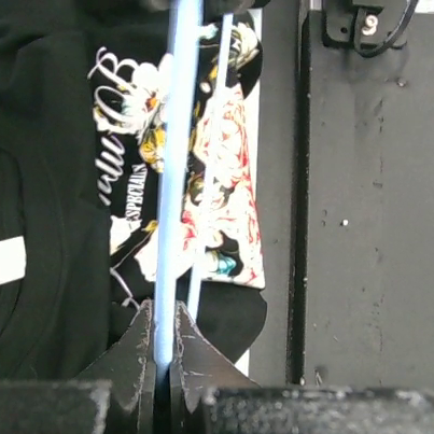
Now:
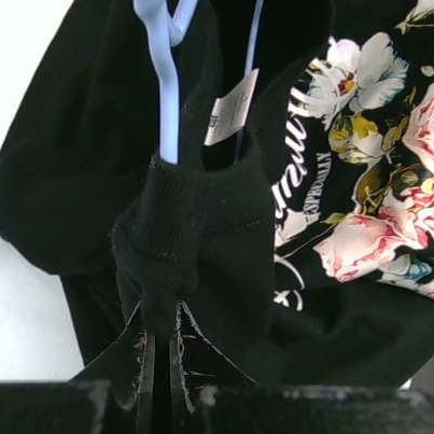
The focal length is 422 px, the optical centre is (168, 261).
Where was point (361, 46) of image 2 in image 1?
[157, 67]
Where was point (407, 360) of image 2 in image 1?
[234, 344]
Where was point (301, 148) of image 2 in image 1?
[120, 162]
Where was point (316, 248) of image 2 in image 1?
[136, 256]
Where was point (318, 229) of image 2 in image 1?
[139, 237]
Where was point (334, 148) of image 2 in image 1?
[146, 159]
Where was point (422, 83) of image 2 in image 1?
[202, 98]
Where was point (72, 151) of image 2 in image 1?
out of view
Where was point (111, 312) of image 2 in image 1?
out of view
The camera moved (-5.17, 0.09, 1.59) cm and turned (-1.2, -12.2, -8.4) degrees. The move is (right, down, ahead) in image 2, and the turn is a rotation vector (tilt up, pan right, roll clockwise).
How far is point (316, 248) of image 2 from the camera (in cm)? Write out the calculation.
Same point in image 1: (136, 256)
Lens distortion: small
Without the rotation = (136, 256) rotated by (1.2, 12.2, 8.4) degrees = (228, 249)
Disparity in x = 228 − 316 = -88 px
Pixels from centre = 228 − 168 = 60 px
Depth = (focal length × move right − pixels from centre × move ahead) ÷ disparity = (422 × (-5.17) − 60 × 1.59) ÷ (-88) = (-2181.74 − 95.4) ÷ (-88) = -2277.14 ÷ (-88) = 25.9 cm
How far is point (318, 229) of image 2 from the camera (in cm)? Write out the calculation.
Same point in image 1: (139, 237)
Lens distortion: small
Without the rotation = (139, 237) rotated by (1.2, 12.2, 8.4) degrees = (234, 230)
Disparity in x = 234 − 318 = -84 px
Pixels from centre = 234 − 168 = 66 px
Depth = (focal length × move right − pixels from centre × move ahead) ÷ disparity = (422 × (-5.17) − 66 × 1.59) ÷ (-84) = (-2181.74 − 104.94) ÷ (-84) = -2286.68 ÷ (-84) = 27.2 cm
